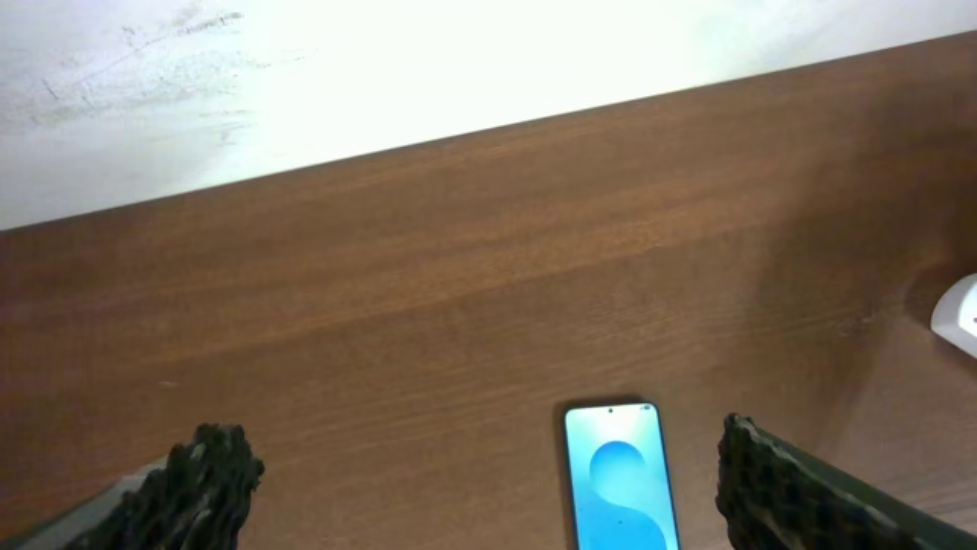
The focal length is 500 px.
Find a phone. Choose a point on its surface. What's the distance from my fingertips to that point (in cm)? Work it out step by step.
Where the fingertips would meet: at (484, 451), depth ≈ 9.5 cm
Phone: at (615, 442), depth ≈ 38.0 cm
Ahead = object depth - fingertip depth = 38.0 - 9.5 = 28.5 cm
Right of the fingertips ≈ 9.8 cm
Down from the fingertips ≈ 9.4 cm
Total distance = √(ahead² + right² + down²) = √(28.5² + 9.8² + 9.4²) = 31.6 cm
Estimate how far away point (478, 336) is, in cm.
40.8
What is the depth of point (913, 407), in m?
0.400
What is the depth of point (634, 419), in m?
0.384
